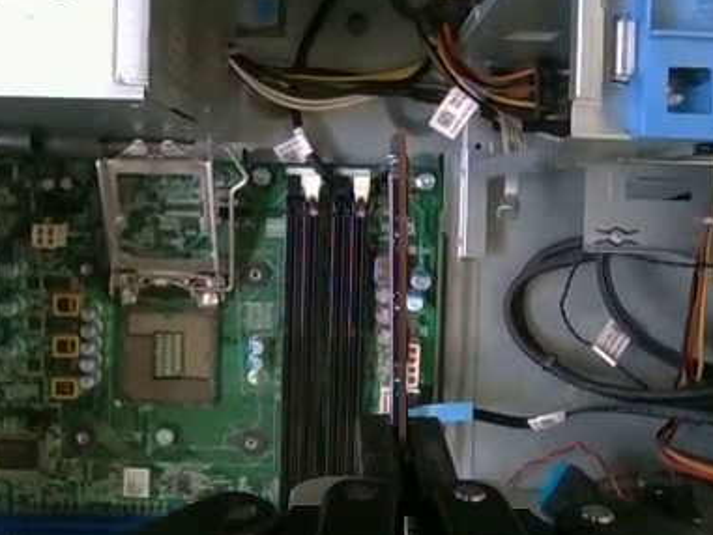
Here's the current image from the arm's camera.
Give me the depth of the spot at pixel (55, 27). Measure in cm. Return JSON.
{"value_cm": 17.7}
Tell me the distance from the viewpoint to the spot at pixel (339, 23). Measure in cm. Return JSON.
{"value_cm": 32.6}
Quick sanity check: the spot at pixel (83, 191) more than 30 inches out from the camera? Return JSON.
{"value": false}
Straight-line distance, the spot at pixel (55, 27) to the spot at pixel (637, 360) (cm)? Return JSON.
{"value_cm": 27.9}
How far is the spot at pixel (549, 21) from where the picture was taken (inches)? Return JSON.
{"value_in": 9.5}
